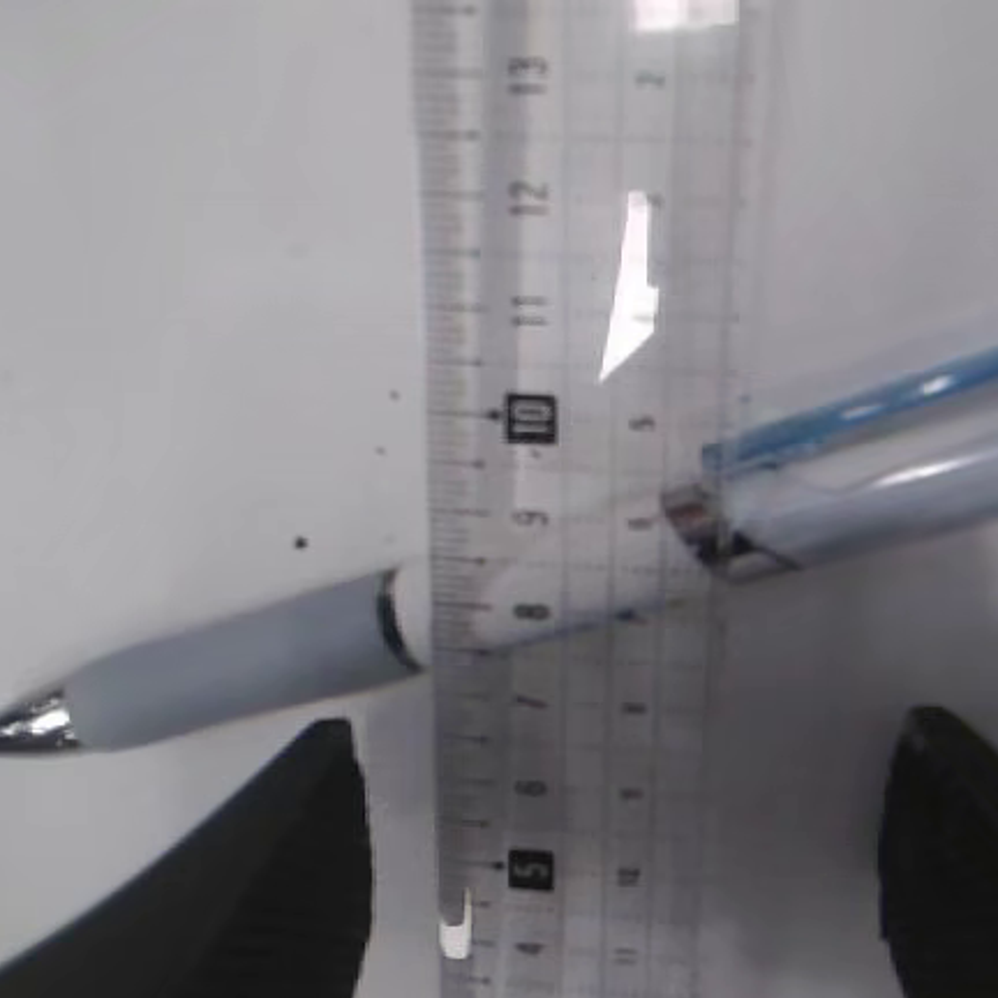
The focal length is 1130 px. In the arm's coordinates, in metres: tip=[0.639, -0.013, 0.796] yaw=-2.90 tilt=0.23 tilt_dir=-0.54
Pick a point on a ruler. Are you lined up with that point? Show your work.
Ruler: at (578, 121)
Going straight down, the gripper lands at: (628, 729)
Offset right in the image ≈ -0.006 m
Offset up in the image ≈ 0.064 m
Image right, in the arm's axes = (cos(yaw), sin(yaw)) = (cos(-2.90), sin(-2.90)) = (-0.971, -0.239)
Image up, in the arm's axes = (-sin(yaw), cos(yaw)) = (0.239, -0.971)
Move = offset right × image right + offset up × image up = -0.006 × (-0.971, -0.239) + 0.064 × (0.239, -0.971) = (0.021, -0.061) m
New position = tip + move = (0.639, -0.013) + (0.021, -0.061) = (0.660, -0.074) m
Distance to move = √(0.021² + (-0.061)²) = 0.065 m
Lined up (within 0.02 m)? 0.065 ≥ 0.02, so no
